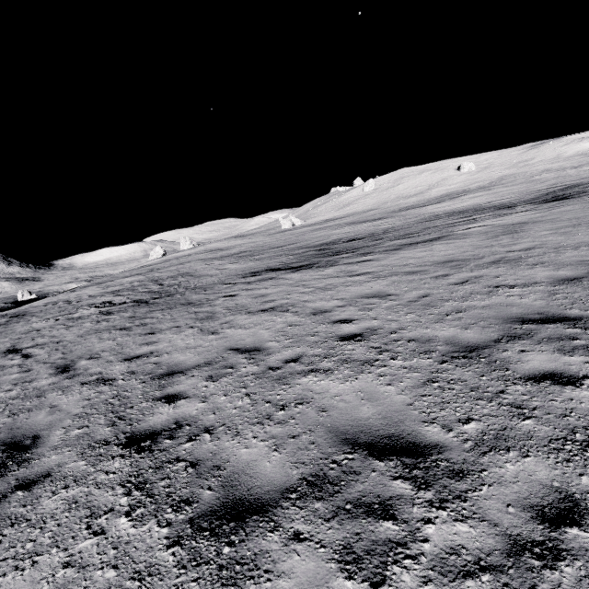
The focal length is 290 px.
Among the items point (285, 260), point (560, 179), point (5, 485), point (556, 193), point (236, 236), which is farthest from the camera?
point (236, 236)

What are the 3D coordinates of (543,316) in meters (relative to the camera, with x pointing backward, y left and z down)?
(-5.35, -4.52, 0.39)

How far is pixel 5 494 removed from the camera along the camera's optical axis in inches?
148

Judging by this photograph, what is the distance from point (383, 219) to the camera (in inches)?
1528

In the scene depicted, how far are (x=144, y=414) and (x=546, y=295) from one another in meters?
8.14

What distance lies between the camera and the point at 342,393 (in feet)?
14.4

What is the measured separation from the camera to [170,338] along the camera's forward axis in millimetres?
8914

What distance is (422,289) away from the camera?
8.30m

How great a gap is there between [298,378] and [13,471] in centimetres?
430

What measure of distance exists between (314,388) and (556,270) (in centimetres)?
725

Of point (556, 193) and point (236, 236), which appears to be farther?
point (236, 236)

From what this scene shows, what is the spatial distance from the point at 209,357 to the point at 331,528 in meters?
4.90

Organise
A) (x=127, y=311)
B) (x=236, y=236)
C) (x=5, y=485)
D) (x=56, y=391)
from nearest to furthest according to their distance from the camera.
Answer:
(x=5, y=485) < (x=56, y=391) < (x=127, y=311) < (x=236, y=236)

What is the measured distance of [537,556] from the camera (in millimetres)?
2068

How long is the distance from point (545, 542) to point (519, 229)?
49.4 feet

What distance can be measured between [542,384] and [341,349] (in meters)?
3.03

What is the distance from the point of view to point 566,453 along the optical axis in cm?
275

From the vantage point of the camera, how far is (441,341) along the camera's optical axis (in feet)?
17.2

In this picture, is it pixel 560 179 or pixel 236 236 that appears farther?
pixel 236 236

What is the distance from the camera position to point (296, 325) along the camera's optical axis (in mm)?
7676

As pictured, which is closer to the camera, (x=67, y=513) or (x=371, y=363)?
(x=67, y=513)

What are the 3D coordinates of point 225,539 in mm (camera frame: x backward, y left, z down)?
(-2633, 613, 2193)

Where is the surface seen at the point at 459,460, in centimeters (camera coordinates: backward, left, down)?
(-291, -163, 164)
